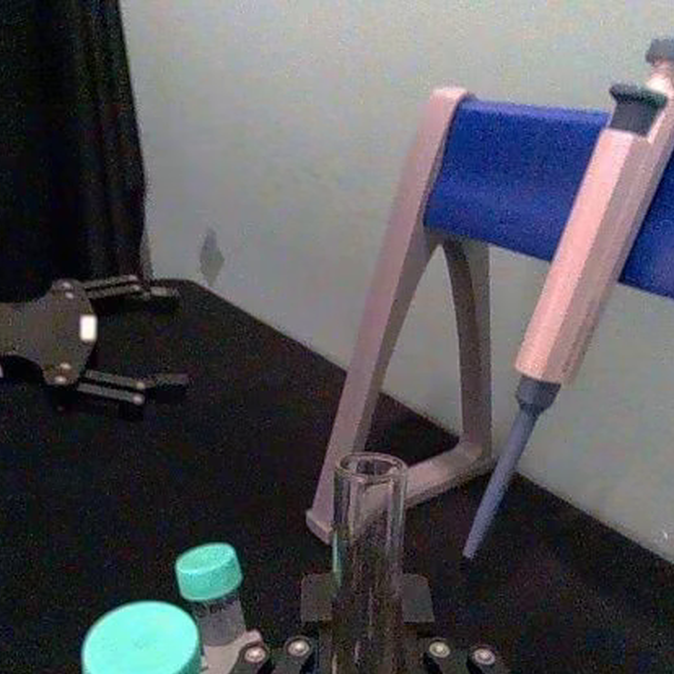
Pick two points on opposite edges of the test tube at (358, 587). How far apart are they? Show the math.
True size: about 1.5 cm
Endpoints: (334, 587), (401, 589)
Apparent size = sqrt((401 - 334)^2 + (589 - 587)^2) = 67 px
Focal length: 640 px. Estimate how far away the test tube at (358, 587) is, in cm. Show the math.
Distance from the camera = focal length * true size / apparent size = 640 * 1.5 / 67 = 14.3 cm
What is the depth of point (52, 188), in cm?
89.9
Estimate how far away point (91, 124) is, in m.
0.870
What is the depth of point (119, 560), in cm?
39.7
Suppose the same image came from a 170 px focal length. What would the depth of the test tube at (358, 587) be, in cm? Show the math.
Distance from the camera = focal length * true size / apparent size = 170 * 1.5 / 67 = 3.8 cm
